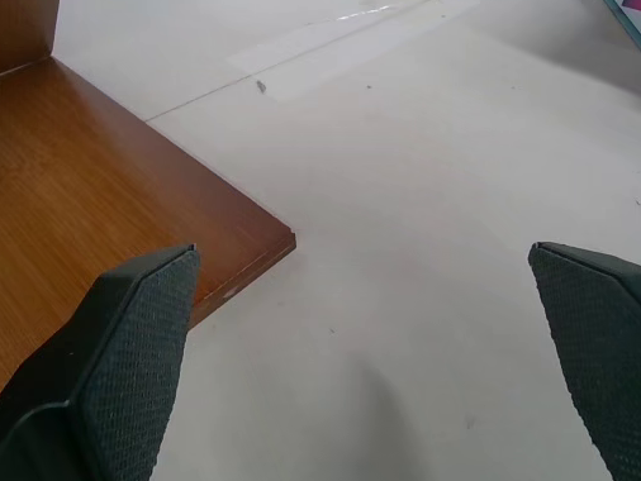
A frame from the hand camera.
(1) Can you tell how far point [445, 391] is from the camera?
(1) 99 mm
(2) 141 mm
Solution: 2
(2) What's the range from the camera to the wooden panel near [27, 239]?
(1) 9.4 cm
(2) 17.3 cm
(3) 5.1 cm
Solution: 2
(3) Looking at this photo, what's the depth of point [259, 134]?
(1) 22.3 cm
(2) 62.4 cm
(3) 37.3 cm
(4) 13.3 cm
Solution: 1
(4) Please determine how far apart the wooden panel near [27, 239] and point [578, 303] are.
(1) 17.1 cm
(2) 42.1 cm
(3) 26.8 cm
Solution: 1
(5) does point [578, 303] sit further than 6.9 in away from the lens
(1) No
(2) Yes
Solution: 1
